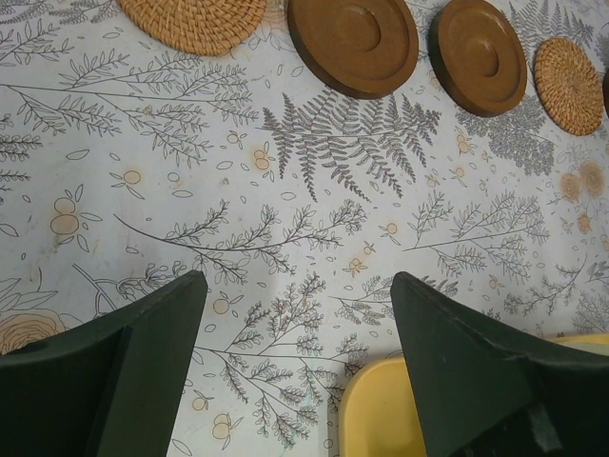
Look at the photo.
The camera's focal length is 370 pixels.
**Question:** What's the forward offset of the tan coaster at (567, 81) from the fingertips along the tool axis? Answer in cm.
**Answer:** approximately 28cm

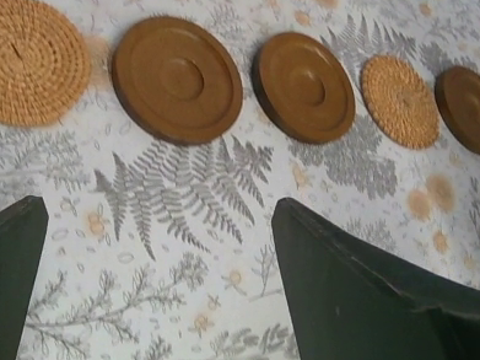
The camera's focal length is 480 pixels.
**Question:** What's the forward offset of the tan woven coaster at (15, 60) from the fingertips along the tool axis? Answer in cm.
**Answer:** approximately 17cm

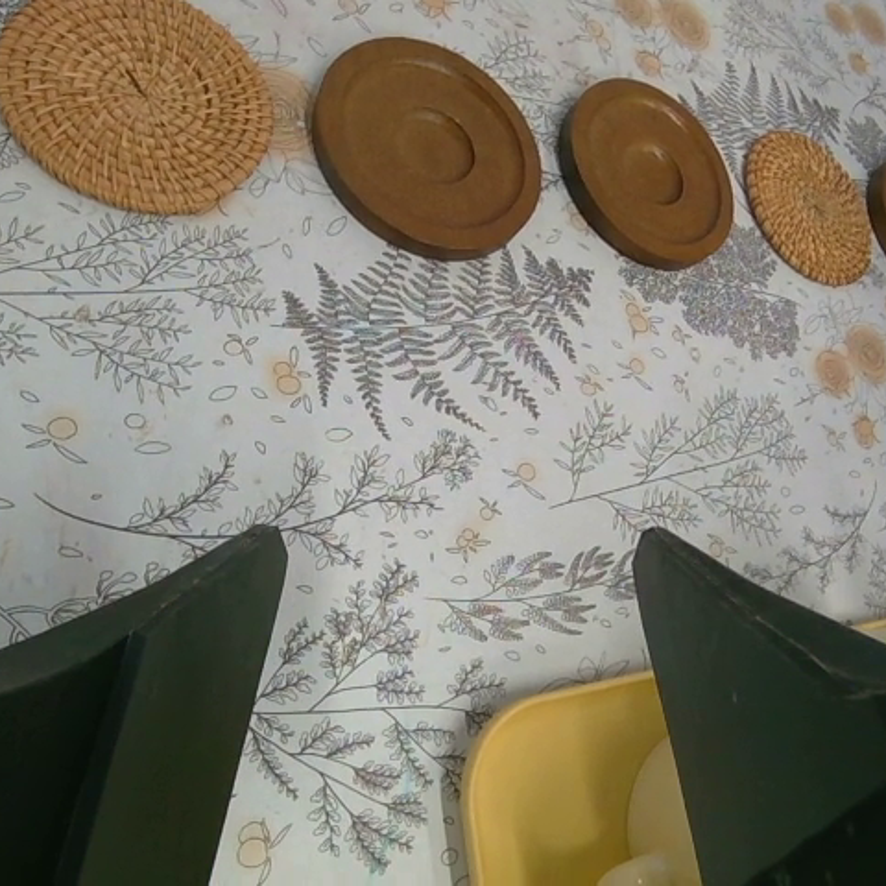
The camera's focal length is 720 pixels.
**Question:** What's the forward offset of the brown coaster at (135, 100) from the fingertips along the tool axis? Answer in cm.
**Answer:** approximately 20cm

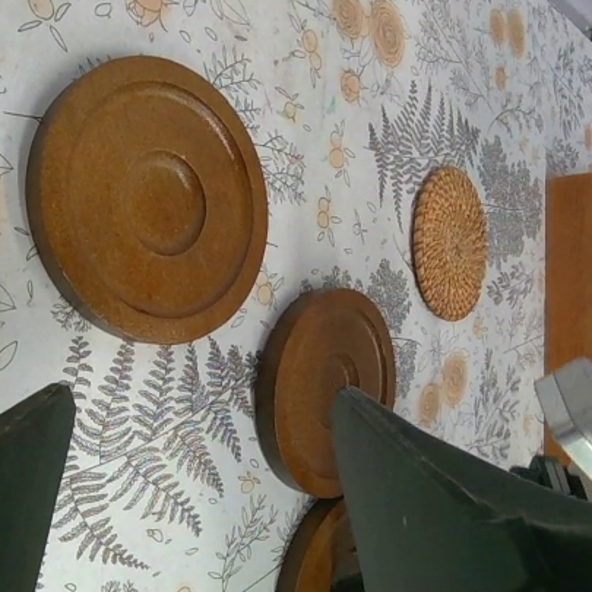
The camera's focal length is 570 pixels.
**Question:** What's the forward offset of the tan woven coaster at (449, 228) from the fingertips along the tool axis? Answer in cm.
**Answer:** approximately 22cm

